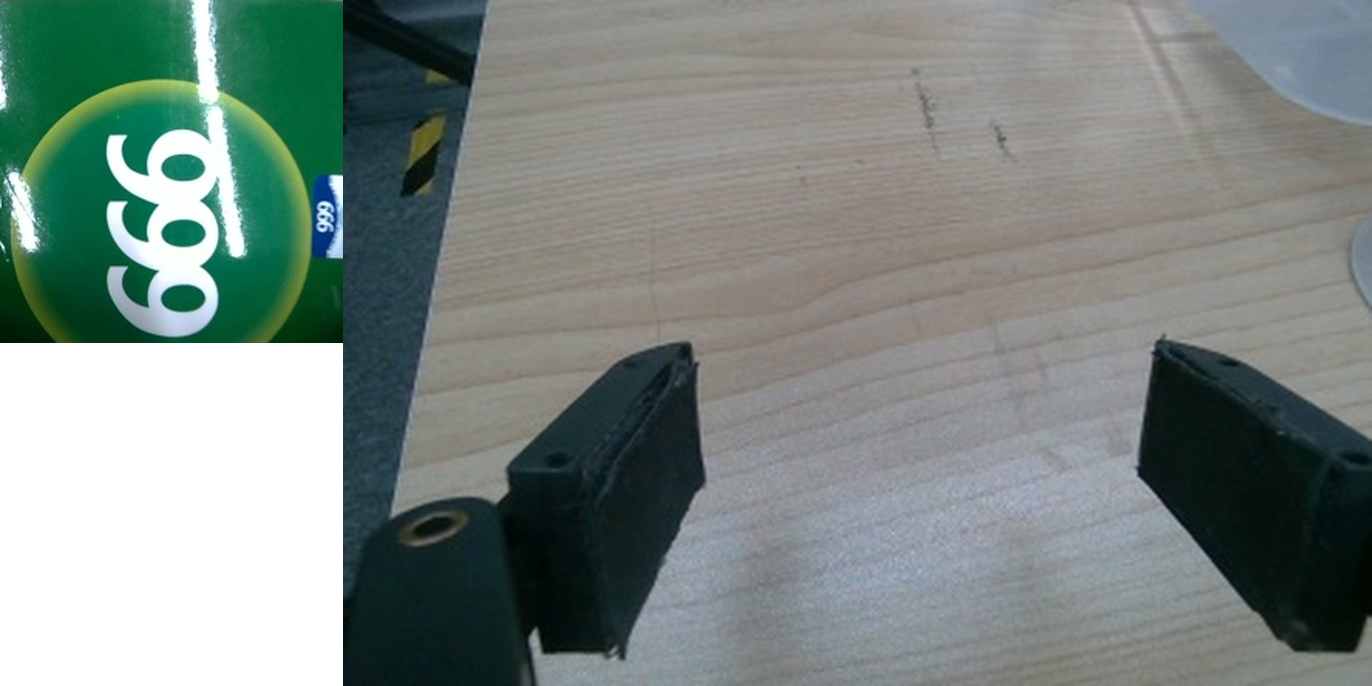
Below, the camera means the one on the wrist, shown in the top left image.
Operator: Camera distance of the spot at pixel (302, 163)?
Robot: 6.9 cm.
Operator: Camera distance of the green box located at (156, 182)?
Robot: 6.4 cm.
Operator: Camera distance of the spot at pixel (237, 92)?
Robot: 6.6 cm.
